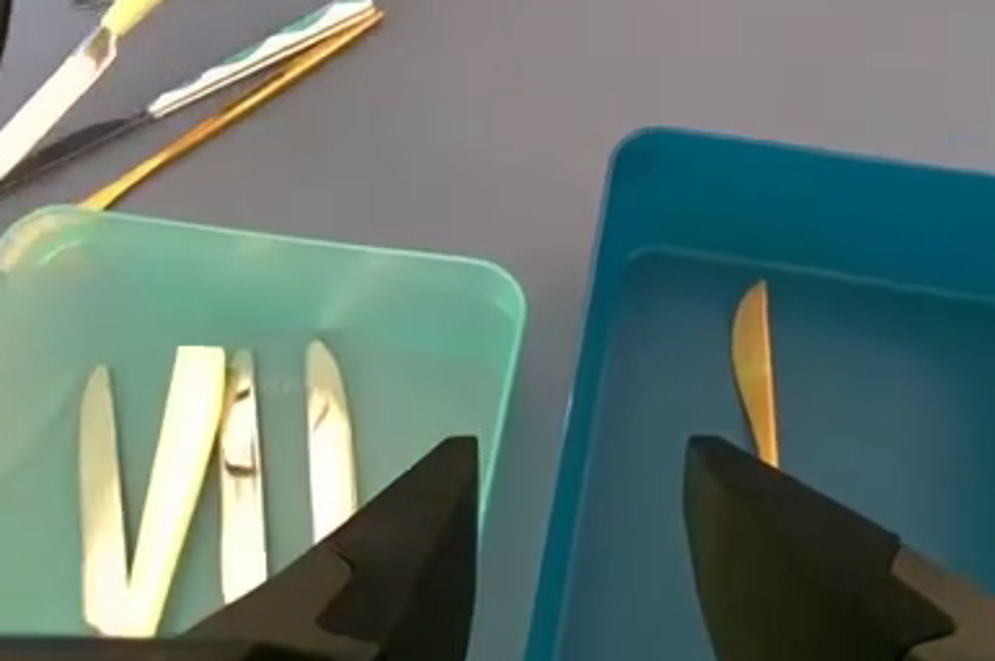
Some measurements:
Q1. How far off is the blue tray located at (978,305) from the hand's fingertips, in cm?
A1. Approximately 28.6 centimetres

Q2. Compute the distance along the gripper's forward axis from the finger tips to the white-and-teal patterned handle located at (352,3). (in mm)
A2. Approximately 343 millimetres

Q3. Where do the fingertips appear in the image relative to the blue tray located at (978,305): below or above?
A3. Below

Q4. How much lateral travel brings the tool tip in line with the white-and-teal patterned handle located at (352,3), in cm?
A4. Left: 8.4 centimetres

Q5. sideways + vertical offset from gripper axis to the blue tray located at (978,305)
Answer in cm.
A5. Right: 17.9 centimetres / down: 5.1 centimetres

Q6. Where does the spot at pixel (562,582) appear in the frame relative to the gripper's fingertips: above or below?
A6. Below

